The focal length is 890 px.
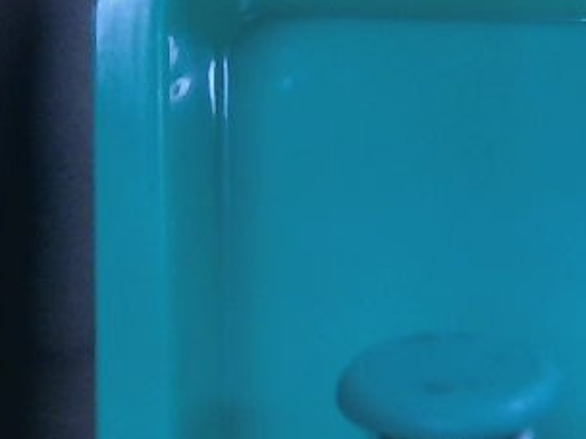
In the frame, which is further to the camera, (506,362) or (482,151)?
(482,151)

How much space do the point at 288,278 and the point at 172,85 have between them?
53mm

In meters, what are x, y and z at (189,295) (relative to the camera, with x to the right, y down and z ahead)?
(-0.021, 0.016, 0.194)

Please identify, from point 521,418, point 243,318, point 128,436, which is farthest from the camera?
point 243,318

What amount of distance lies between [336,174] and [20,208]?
0.07 m

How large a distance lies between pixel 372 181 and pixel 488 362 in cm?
7.4

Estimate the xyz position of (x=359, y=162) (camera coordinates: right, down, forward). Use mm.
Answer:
(16, -14, 216)

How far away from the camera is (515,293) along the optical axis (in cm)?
21.5

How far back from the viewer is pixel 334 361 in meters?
0.21

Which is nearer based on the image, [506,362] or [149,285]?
[506,362]

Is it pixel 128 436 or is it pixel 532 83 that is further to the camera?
pixel 532 83

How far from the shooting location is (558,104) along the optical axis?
0.22 m

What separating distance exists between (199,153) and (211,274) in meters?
0.03

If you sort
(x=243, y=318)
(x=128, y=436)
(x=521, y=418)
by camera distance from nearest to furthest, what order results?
(x=521, y=418), (x=128, y=436), (x=243, y=318)

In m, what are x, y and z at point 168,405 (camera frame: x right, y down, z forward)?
(-0.024, 0.037, 0.183)

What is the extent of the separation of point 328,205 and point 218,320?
3.7 cm

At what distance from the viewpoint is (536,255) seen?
0.709 feet

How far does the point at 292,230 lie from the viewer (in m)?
0.21

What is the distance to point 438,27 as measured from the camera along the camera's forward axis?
219 millimetres

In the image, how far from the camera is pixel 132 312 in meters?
0.18

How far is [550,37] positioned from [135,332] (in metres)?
0.12

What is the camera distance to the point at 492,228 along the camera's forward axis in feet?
0.71

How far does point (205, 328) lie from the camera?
0.664ft
